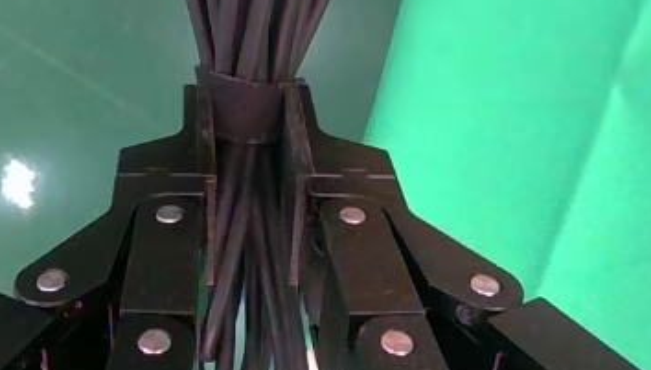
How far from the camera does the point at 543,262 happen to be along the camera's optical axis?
42.8 centimetres

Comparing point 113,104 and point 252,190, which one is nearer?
point 252,190

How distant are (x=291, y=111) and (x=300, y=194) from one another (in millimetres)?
21

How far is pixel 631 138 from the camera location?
1.274 feet

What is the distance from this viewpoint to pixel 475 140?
43.0 centimetres

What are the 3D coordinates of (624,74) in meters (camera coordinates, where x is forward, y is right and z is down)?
(0.381, 0.133, -0.051)

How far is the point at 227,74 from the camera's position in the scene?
155 millimetres

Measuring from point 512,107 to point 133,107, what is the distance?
0.28 m

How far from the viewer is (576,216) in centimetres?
41.2

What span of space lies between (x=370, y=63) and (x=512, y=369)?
35.7cm

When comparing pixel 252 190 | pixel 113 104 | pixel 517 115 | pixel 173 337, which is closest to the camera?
pixel 173 337

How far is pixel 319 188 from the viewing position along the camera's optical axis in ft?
0.44

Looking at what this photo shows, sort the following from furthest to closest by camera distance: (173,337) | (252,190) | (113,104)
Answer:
(113,104) > (252,190) > (173,337)

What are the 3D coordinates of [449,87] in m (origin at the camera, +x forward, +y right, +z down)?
(0.429, 0.063, -0.052)

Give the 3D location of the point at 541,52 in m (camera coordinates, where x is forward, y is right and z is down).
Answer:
(0.398, 0.102, -0.064)

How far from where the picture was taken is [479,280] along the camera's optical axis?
0.380ft

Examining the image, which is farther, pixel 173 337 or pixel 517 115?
pixel 517 115

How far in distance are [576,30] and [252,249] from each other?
27.3 centimetres

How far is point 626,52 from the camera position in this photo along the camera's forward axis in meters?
0.38

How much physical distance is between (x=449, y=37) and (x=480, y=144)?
2.26 inches

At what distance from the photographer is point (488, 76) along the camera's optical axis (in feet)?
1.36

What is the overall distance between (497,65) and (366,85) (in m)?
0.08
